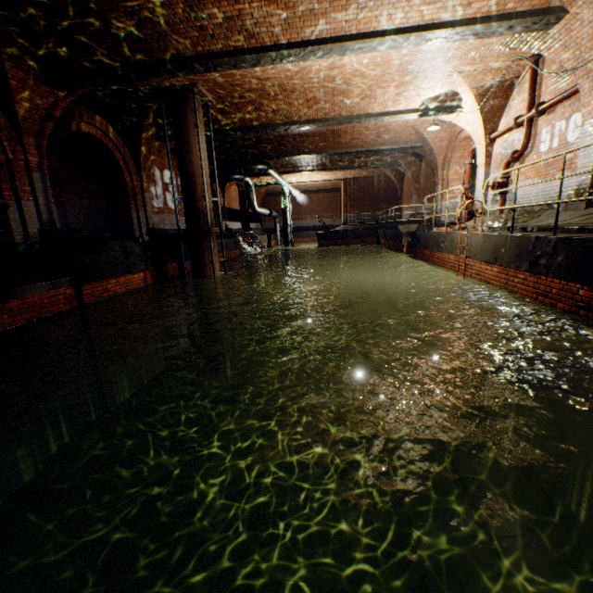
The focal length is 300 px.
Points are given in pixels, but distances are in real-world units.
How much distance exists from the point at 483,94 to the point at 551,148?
132 inches

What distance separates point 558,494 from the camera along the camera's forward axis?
5.00 meters

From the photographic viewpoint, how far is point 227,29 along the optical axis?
248 inches

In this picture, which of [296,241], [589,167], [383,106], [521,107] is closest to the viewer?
[589,167]

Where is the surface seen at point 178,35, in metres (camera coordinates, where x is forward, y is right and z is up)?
(6.43, -2.56, 5.66)

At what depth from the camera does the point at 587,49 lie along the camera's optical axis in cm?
620

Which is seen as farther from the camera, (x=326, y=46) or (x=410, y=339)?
(x=410, y=339)

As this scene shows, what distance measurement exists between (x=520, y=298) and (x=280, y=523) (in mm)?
6557

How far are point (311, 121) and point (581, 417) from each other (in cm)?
1171

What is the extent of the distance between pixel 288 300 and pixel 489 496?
62.3 ft

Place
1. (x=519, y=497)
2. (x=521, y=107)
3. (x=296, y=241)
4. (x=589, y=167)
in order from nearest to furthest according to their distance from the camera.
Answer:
(x=519, y=497) < (x=589, y=167) < (x=521, y=107) < (x=296, y=241)

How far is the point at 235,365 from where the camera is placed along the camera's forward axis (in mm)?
12102

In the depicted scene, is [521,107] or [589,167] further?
[521,107]

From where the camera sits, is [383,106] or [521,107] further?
[383,106]

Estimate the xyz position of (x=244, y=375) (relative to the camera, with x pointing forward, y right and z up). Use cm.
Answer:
(1172, -207, -313)

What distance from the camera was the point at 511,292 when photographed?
6.17m

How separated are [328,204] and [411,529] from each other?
112 ft

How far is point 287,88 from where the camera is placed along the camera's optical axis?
9.55 meters

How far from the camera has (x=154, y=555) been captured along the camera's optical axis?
17.3 feet

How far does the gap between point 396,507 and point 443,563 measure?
1.20 metres

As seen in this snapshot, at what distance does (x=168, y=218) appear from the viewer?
15.2 metres

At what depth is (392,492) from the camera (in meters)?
6.27

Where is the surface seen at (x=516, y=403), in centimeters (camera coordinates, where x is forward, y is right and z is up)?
(612, 454, -221)
